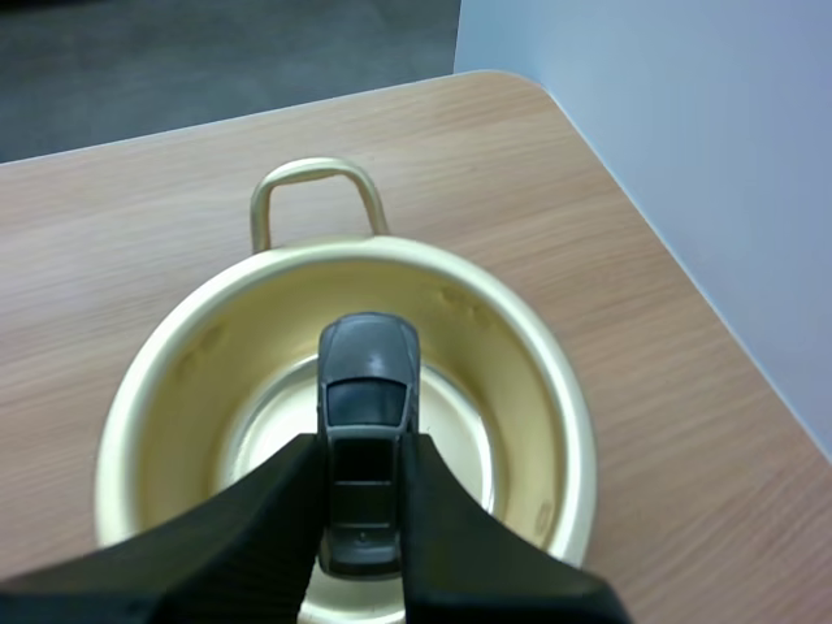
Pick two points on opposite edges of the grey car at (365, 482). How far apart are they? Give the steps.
Physical size: about 6.3 cm
Edges: (363, 578), (371, 313)
Size in the image = sqrt((371 - 363)^2 + (578 - 313)^2) = 265 px
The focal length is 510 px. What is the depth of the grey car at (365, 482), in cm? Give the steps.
Distance = focal length * physical size / size in the image = 510 * 6.3 / 265 = 12.1 cm
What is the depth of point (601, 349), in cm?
27.4
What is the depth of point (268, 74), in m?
1.423
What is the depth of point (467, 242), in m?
0.302
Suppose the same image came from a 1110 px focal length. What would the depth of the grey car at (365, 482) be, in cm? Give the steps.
Distance = focal length * physical size / size in the image = 1110 * 6.3 / 265 = 26.4 cm
